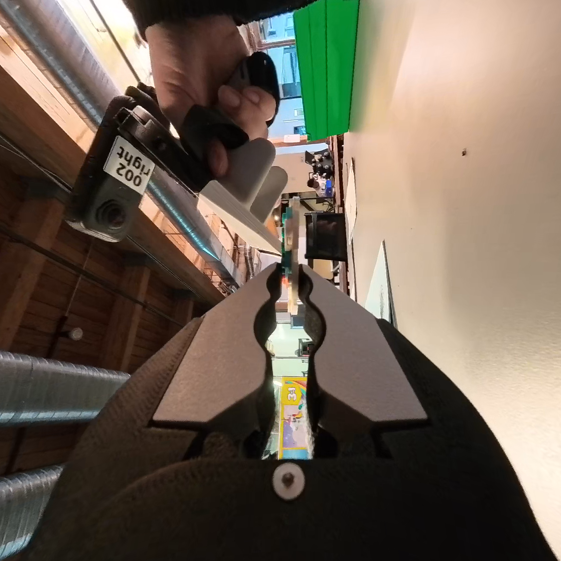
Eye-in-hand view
Query: Is the spot at <38, 310> in front of the spot at <21, 10>, as seen from the camera? Answer yes or no.
Result: No.
Query: Is the spot at <99, 282> in front of the spot at <334, 238>, as seen from the camera? Answer yes or no.
Result: No.
Query: Is the spot at <426, 360> in front of the spot at <351, 76>, as seen from the camera? Answer yes or no.
Result: Yes.
